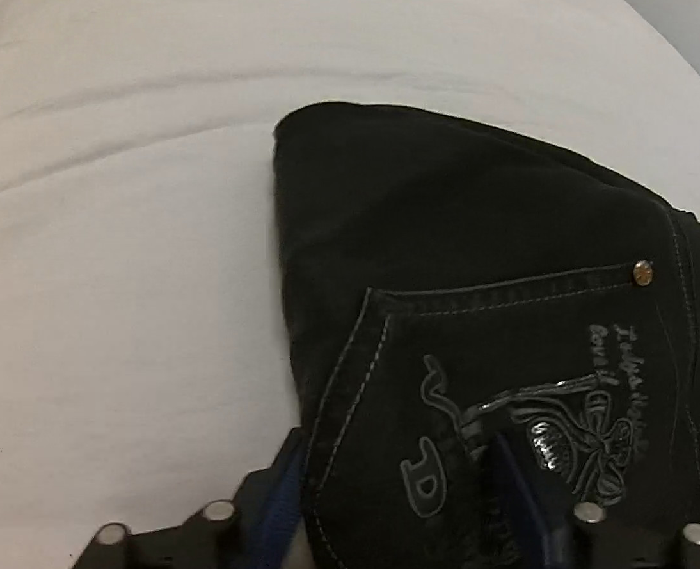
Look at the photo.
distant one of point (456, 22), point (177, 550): point (456, 22)
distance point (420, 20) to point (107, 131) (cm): 22
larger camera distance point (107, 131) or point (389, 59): point (389, 59)
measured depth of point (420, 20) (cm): 24
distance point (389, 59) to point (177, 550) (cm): 25
